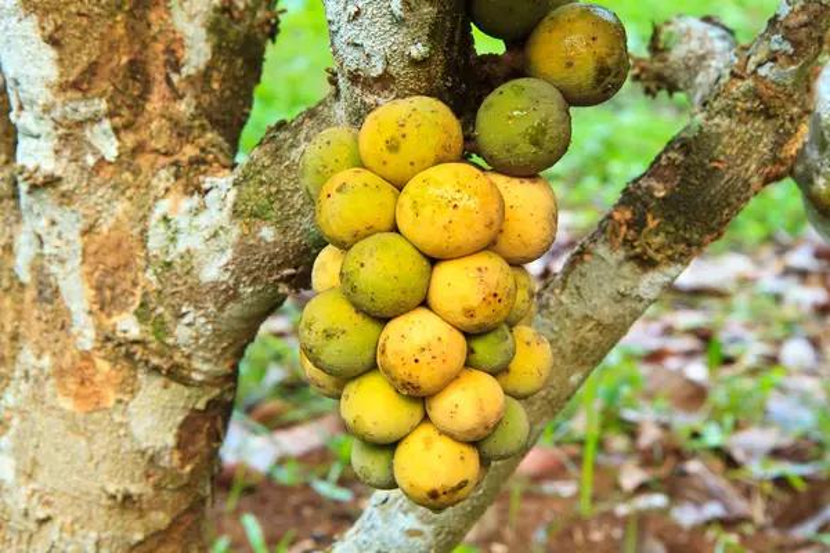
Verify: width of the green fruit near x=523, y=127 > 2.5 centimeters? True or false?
True

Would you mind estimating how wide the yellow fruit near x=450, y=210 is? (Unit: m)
Around 0.040 meters across.

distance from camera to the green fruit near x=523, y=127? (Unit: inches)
Depth: 21.1 inches.

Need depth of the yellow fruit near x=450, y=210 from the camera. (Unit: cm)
About 51.0 centimeters from the camera.

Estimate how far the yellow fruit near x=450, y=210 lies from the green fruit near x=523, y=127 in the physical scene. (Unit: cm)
Best guess: 5.2 centimeters.

